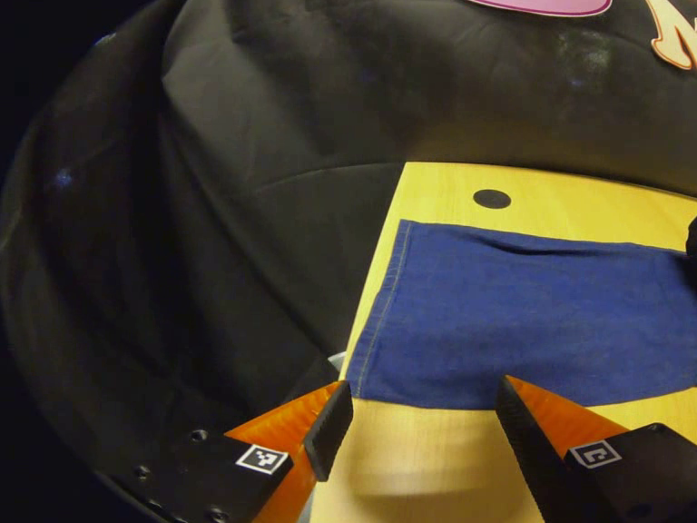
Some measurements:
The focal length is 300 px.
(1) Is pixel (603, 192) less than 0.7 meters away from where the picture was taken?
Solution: yep
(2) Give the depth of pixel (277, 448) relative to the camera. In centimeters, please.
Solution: 7.9 centimeters
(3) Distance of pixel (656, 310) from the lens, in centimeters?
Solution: 12.8 centimeters
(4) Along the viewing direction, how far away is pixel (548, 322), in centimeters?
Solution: 15.5 centimeters
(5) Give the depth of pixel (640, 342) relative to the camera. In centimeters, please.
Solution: 11.7 centimeters
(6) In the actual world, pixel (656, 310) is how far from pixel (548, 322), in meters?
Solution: 0.111 meters
